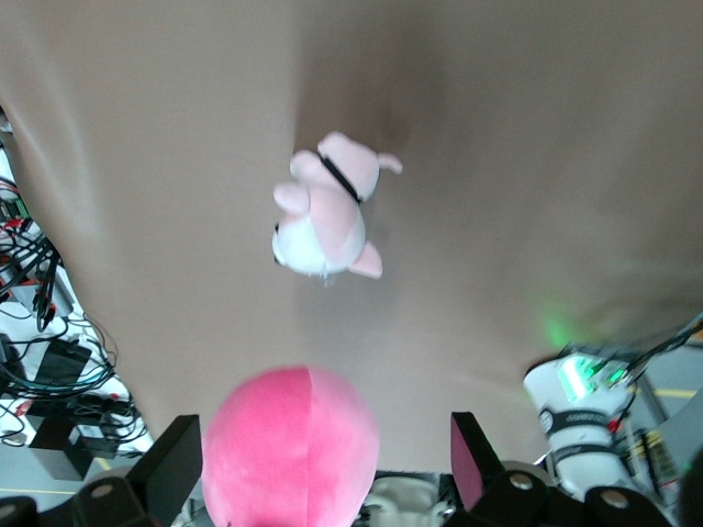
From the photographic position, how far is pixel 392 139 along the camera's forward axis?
0.56 meters

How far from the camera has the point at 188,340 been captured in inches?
34.95

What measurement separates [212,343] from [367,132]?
0.57 m

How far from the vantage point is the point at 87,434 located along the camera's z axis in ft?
3.67

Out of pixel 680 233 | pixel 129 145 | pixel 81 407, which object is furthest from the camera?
pixel 81 407

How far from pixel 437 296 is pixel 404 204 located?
21.9 centimetres

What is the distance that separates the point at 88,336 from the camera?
35.17 inches

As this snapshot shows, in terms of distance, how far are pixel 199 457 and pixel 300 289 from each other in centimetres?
62.2

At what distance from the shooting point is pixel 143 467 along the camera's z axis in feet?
0.38

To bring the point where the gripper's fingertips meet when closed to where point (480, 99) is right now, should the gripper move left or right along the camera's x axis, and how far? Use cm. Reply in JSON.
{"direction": "right", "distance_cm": 16.7}

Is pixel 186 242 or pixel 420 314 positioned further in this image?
pixel 420 314

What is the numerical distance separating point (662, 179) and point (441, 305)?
0.39m

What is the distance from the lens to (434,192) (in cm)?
61.9

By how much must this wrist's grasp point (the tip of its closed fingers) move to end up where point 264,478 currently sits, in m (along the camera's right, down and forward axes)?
(-0.033, 0.044, 0.043)

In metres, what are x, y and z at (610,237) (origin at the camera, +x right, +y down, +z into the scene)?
(0.408, -0.044, 0.672)

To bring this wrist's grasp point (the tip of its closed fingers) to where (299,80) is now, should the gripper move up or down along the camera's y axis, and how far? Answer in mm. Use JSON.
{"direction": "up", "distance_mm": 282}

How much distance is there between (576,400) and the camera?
842 mm

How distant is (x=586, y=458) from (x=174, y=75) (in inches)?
35.89

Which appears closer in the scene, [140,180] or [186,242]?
[140,180]

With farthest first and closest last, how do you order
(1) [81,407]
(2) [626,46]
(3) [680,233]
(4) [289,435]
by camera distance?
(1) [81,407]
(3) [680,233]
(2) [626,46]
(4) [289,435]

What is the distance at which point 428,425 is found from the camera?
113.5 cm

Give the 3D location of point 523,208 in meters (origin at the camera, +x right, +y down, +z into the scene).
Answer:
(0.253, -0.086, 0.635)

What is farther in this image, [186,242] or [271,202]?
[186,242]

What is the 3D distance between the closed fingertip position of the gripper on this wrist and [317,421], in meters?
0.07

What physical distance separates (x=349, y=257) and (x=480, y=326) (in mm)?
436

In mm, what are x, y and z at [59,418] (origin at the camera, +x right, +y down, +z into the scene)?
(-757, 396, 1083)

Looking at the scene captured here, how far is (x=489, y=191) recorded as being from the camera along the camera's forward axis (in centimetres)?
61.7
